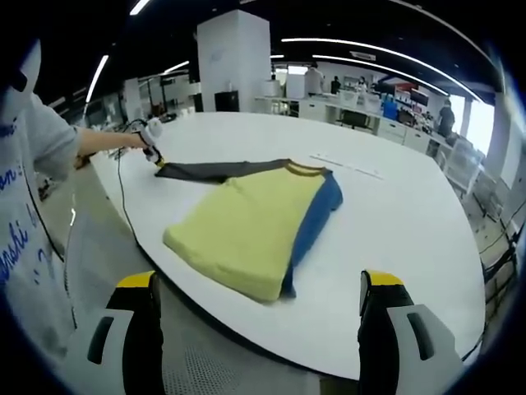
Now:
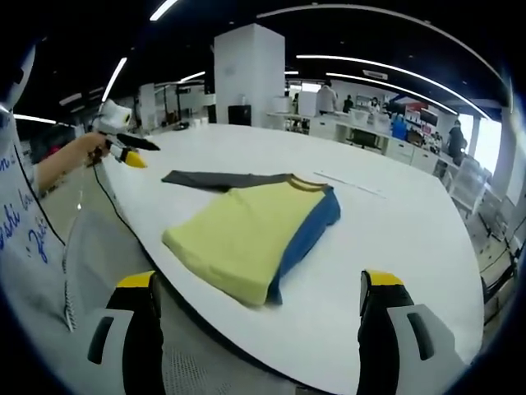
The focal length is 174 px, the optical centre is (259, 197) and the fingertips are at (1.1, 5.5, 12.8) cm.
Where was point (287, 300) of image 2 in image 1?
[300, 292]
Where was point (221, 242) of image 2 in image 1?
[225, 236]
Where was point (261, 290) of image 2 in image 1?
[274, 286]
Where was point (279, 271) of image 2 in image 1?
[291, 264]
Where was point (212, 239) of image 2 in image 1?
[215, 235]
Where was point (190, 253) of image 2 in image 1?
[194, 252]
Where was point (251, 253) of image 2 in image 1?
[257, 246]
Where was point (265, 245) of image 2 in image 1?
[272, 236]
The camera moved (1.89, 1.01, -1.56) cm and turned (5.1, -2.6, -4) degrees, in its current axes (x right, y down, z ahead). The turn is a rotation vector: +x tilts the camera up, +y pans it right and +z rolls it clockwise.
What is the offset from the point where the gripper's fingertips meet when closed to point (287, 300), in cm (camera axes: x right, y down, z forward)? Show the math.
Match in image 1: (300, 292)
Lens distortion: too large to triangulate
Depth ≈ 23.5 cm
Right of the camera ≈ 4.3 cm
Down from the camera ≈ 16.0 cm
From the fingertips = (right, down, depth) − fingertips = (4.3, 16.0, 23.5) − (1.1, 5.5, 12.8) = (3.2, 10.5, 10.7) cm
If I closed now, would that point be between the fingertips? no
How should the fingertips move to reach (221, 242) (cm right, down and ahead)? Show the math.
Match in image 1: (225, 236)
Lens distortion: small
Corrected for the turn = (225, 236) rotated by (-5.1, 2.6, 4) degrees = (229, 250)
Shift in x = 229 − 221 = 8 px, too small to triangulate
Depth ≈ 33.3 cm
Right of the camera ≈ -7.6 cm
Down from the camera ≈ 8.8 cm
From the fingertips = (right, down, depth) − fingertips = (-7.6, 8.8, 33.3) − (1.1, 5.5, 12.8) = (-8.7, 3.3, 20.5) cm
If I closed now, would that point be between the fingertips? no
